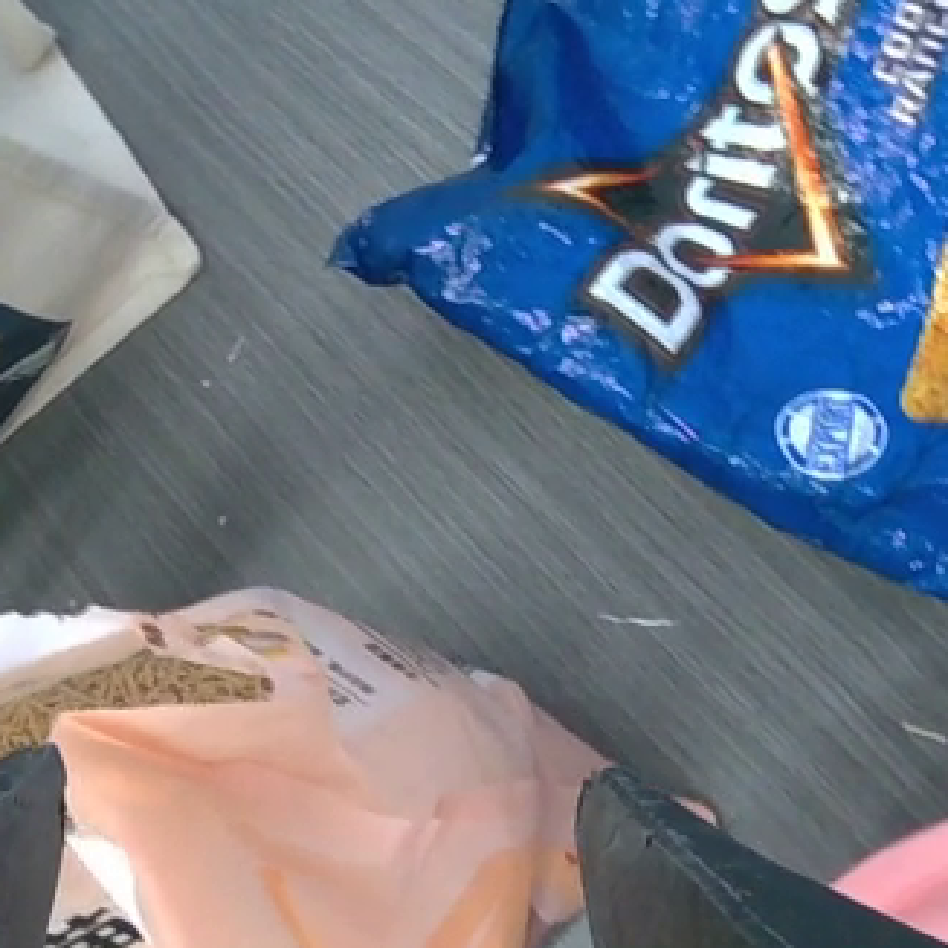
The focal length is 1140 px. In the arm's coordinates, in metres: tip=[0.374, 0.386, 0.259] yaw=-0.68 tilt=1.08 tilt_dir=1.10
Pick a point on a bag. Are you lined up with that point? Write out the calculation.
Bag: pixel (885, 230)
Where the gripper would land if it went straight down: (529, 805)
Gap right in the picture ≈ 0.094 m
Gap up in the picture ≈ 0.166 m
Picture right, in the arm's axes = (cos(yaw), sin(yaw)) = (cos(-0.68), sin(-0.68)) = (0.778, -0.629)
Picture up, in the arm's axes = (-sin(yaw), cos(yaw)) = (0.629, 0.778)
Move = gap right × picture right + gap up × picture up = 0.094 × (0.778, -0.629) + 0.166 × (0.629, 0.778) = (0.178, 0.070) m
Target = tip + move = (0.374, 0.386) + (0.178, 0.070) = (0.552, 0.456) m
Length of the move = √(0.178² + 0.070²) = 0.191 m
Lined up (within 0.02 m)? 0.191 ≥ 0.02, so no
